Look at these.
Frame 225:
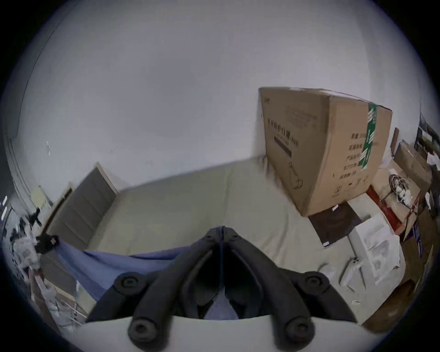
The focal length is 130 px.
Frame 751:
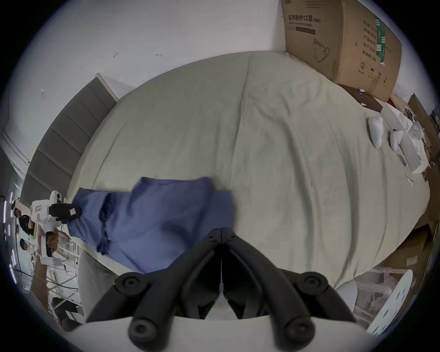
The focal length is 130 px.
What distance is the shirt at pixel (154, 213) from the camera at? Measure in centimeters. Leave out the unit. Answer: 20.8
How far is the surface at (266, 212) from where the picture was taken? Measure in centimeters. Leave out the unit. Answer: 17.1
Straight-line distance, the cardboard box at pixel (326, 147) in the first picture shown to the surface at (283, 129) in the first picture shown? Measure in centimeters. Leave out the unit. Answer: 31.6
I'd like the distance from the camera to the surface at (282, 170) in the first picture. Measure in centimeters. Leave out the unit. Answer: 69.9
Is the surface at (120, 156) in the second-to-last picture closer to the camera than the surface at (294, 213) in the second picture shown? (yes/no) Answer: No
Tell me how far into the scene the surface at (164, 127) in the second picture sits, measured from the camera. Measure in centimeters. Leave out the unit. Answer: 32.2
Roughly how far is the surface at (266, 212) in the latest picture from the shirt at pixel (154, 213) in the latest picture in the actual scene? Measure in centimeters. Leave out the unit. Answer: 18.7
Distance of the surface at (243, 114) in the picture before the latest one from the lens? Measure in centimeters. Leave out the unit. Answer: 79.0
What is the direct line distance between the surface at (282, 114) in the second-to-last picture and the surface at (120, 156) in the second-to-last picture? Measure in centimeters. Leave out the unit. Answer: 122.5
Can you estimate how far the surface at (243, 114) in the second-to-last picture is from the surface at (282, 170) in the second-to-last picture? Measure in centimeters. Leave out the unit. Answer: 43.7
